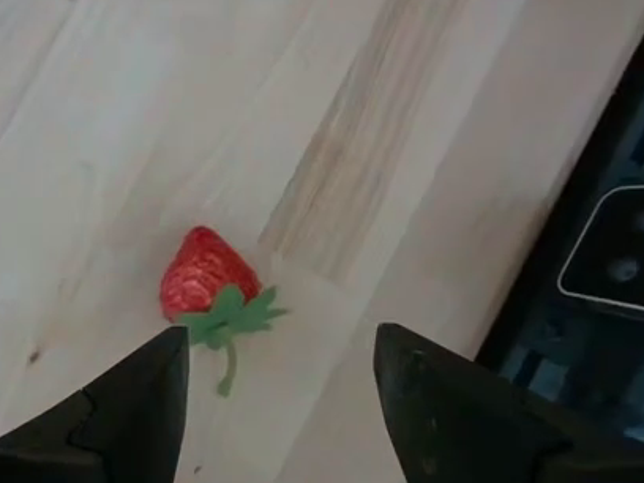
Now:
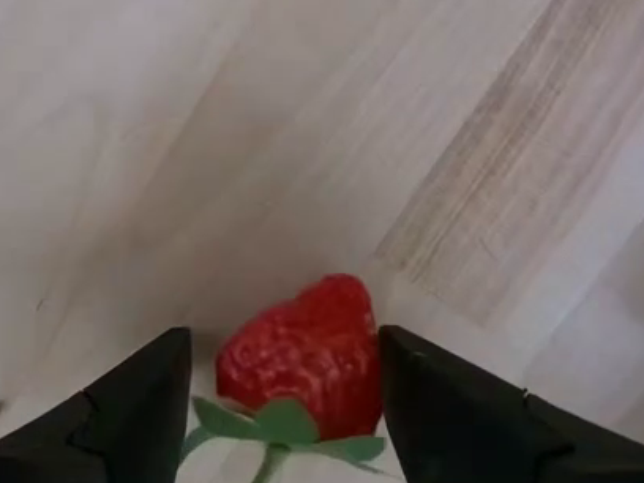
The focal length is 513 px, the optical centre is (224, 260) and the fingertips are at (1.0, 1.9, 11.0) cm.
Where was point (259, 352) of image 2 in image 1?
[187, 281]
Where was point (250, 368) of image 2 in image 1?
[183, 291]
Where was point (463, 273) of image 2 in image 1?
[315, 250]
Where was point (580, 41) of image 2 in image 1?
[356, 114]
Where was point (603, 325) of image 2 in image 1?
[411, 276]
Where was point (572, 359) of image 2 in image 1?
[395, 298]
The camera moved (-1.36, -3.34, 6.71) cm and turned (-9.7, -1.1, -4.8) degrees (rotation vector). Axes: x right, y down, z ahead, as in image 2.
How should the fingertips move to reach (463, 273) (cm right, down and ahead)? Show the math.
Match in image 1: (315, 250)
Lens distortion: small
Without the rotation = (315, 250) rotated by (9.7, 1.1, 4.8) degrees = (331, 170)
Shift in x = 331 - 463 = -132 px
Pixels from centre = 331 - 224 = 107 px
Depth = (focal length * move right - pixels from centre * move ahead) / shift = (513 * (-1.36) - 107 * 6.71) / (-132) = (-697.68 - 717.97) / (-132) = -1415.65 / (-132) = 10.7 cm
Right of the camera = (x - centre x) * depth / focal length = (463 - 224) * 10.7 / 513 = 5.0 cm
Down from the camera = (y - centre y) * depth / focal length = (273 - 260) * 10.7 / 513 = 0.3 cm
From the fingertips = (right, down, depth) - fingertips = (5.0, 0.3, 10.7) - (1.0, 1.9, 11.0) = (4.0, -1.6, -0.3) cm
Between the fingers? maybe
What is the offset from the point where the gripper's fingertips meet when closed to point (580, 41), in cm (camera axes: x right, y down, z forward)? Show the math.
Match in image 1: (356, 114)
Lens distortion: small
Without the rotation = (356, 114) rotated by (9.7, 1.1, 4.8) degrees = (392, 27)
Shift in x = 392 - 580 = -188 px
Pixels from centre = 392 - 224 = 168 px
Depth = (focal length * move right - pixels from centre * move ahead) / shift = (513 * (-1.36) - 168 * 6.71) / (-188) = (-697.68 - 1127.28) / (-188) = -1824.96 / (-188) = 9.7 cm
Right of the camera = (x - centre x) * depth / focal length = (580 - 224) * 9.7 / 513 = 6.7 cm
Down from the camera = (y - centre y) * depth / focal length = (41 - 260) * 9.7 / 513 = -4.1 cm
From the fingertips = (right, down, depth) - fingertips = (6.7, -4.1, 9.7) - (1.0, 1.9, 11.0) = (5.7, -6.0, -1.3) cm
Between the fingers? no
